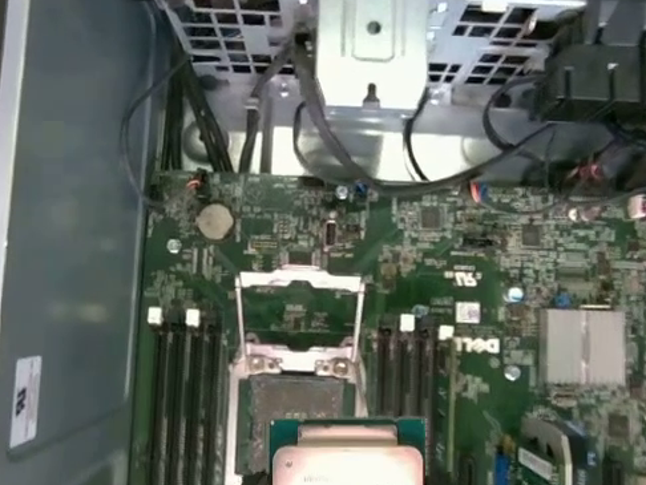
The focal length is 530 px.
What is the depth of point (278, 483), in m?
0.145
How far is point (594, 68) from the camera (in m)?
0.234
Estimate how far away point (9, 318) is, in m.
0.171
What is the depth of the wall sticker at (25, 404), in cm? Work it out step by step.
Real size ≈ 3.1 cm
Edges: (22, 444), (29, 356)
Size in the image = √((29 − 22)² + (444 − 356)²) = 88 px
Depth = focal length × real size / size in the image = 530 × 3.1 / 88 = 18.7 cm
